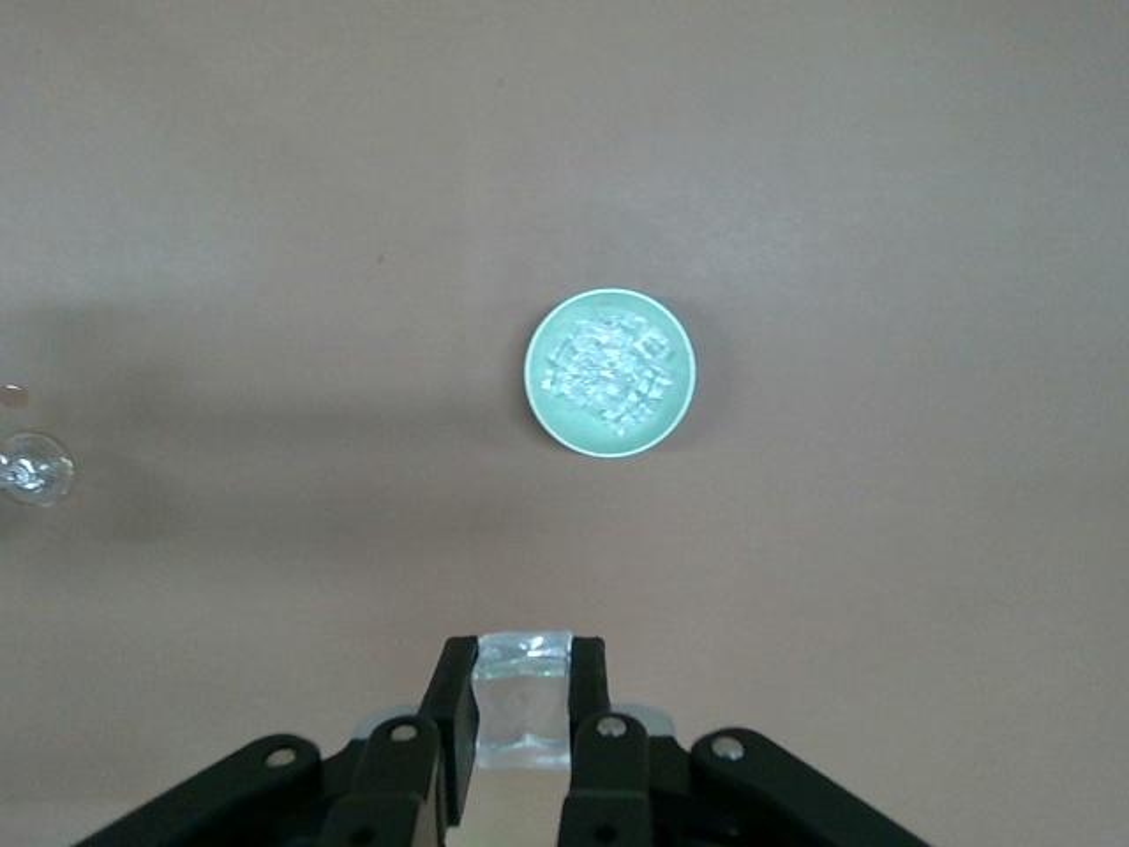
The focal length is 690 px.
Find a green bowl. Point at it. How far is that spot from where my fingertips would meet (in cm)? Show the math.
Where the fingertips would meet: pixel (523, 674), depth ≈ 16.4 cm
Green bowl: pixel (577, 427), depth ≈ 57.5 cm
Ahead = object depth - fingertip depth = 57.5 - 16.4 = 41.1 cm
Right of the fingertips ≈ 1.9 cm
Down from the fingertips ≈ -5.8 cm
Straight-line distance = sqrt(ahead^2 + right^2 + down^2) = sqrt(41.1^2 + 1.9^2 + (-5.8)^2) = 41.6 cm
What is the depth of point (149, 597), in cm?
64.2
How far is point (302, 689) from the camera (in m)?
0.654
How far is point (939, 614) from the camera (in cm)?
62.6
